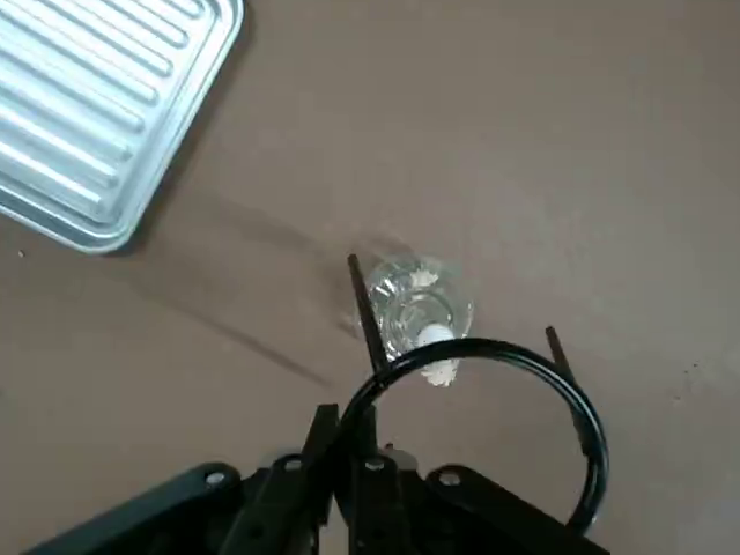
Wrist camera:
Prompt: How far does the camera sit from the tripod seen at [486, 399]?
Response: 361 millimetres

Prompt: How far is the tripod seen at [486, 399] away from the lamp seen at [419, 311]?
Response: 96 millimetres

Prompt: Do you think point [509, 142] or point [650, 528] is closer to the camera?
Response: point [509, 142]

